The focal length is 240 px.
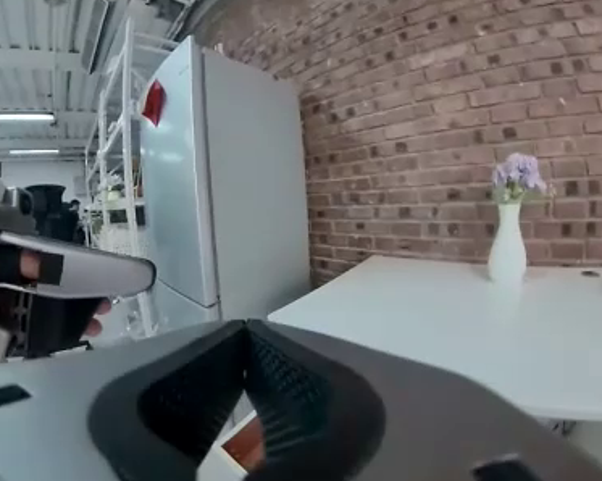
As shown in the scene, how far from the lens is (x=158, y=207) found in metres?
0.806

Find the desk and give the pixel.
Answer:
(546, 344)

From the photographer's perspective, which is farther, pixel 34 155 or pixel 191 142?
pixel 34 155

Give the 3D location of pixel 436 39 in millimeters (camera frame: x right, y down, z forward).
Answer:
(512, -663, 656)

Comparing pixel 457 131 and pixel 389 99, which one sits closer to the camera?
pixel 457 131

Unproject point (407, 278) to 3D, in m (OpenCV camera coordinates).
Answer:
(0.315, 0.115, 0.726)

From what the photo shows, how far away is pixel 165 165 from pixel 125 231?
0.800 meters

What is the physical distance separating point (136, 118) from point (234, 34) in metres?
0.900

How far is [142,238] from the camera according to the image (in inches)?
49.15

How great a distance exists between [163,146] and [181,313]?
61.3 centimetres

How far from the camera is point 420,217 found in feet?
2.808

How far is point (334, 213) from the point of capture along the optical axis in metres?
1.064

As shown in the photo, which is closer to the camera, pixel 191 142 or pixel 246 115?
pixel 191 142

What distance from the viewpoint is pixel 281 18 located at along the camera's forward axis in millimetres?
983

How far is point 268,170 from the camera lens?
2.821ft

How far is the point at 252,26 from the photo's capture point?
1102 millimetres

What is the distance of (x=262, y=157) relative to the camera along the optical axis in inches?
32.61

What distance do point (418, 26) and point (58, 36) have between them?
313.4 centimetres
